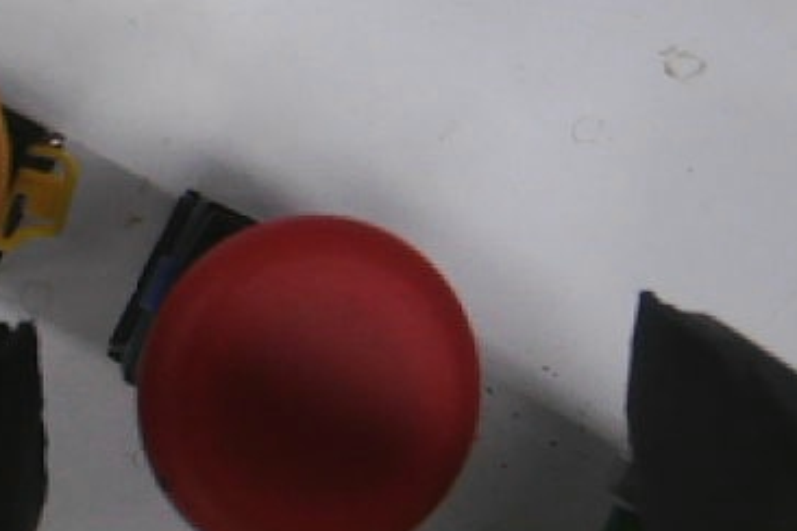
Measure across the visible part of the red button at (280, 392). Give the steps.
Physical size ≈ 3.8 cm
Edges: (140, 392), (477, 392)
Apparent size = 477 - 140 = 337 px
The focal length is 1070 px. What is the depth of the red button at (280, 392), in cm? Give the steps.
Depth = focal length · physical size / apparent size = 1070 · 3.8 / 337 = 12.1 cm
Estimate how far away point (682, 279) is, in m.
0.210
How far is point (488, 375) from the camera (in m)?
0.201
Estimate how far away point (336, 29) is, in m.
0.197
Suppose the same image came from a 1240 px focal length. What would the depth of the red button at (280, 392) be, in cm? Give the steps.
Depth = focal length · physical size / apparent size = 1240 · 3.8 / 337 = 14.0 cm
